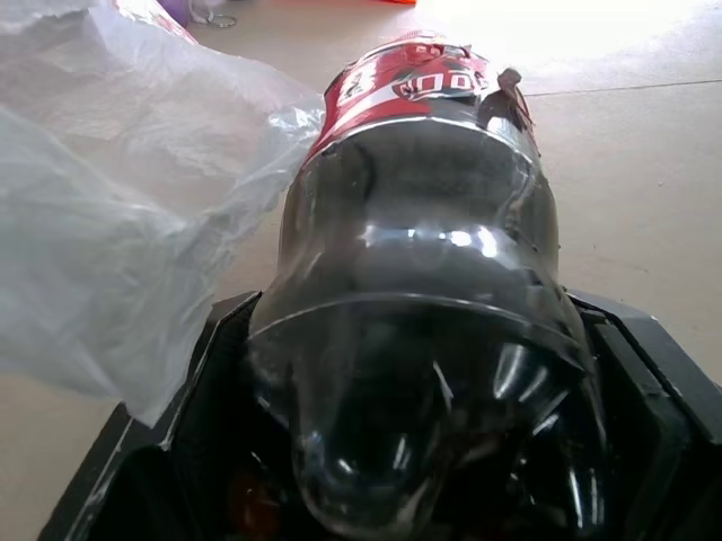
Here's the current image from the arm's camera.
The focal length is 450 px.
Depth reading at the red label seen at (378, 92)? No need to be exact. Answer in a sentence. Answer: Its depth is about 92 millimetres.
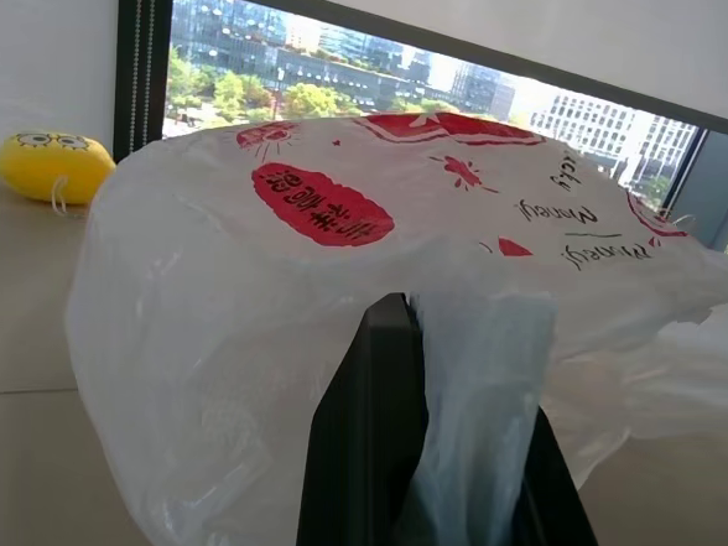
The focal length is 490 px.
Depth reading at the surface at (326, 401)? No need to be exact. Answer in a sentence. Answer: Its depth is about 79 millimetres.
